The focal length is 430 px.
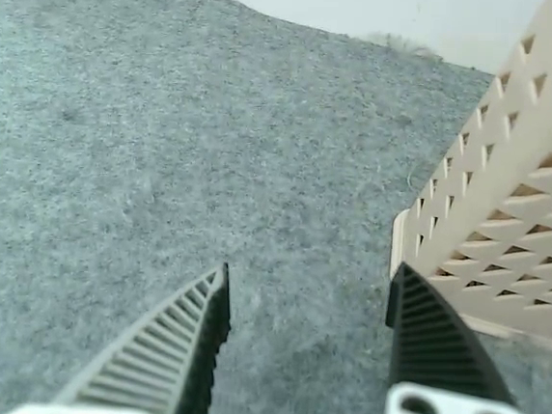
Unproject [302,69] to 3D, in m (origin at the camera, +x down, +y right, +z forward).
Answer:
(-0.112, 0.022, 0.355)

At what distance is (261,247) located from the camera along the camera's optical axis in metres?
0.23

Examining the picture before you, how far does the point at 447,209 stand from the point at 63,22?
0.33 metres

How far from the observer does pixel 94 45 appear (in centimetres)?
33.6

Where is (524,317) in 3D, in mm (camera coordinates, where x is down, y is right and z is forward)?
(52, 118, 207)

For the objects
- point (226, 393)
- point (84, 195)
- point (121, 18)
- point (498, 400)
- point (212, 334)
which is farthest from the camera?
point (121, 18)

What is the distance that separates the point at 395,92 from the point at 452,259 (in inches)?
7.84

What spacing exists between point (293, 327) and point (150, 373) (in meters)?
0.12

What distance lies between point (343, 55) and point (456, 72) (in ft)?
0.34

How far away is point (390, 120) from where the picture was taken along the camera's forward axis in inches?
12.87

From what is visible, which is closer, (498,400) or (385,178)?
(498,400)

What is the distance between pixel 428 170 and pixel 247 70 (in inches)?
6.17

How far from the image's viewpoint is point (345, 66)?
36.8cm

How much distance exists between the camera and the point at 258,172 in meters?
0.27

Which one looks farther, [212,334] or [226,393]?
[226,393]

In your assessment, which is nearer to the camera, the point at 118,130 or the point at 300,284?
the point at 300,284

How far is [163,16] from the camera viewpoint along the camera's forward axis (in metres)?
0.37

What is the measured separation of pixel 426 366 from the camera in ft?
0.29

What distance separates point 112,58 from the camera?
0.33 metres

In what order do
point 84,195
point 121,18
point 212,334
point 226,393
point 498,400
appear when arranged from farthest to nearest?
point 121,18 > point 84,195 > point 226,393 > point 212,334 > point 498,400

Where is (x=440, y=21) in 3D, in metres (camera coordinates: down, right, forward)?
(-0.166, 0.147, 0.391)

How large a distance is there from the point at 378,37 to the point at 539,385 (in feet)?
1.05

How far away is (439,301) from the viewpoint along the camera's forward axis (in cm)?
10.8
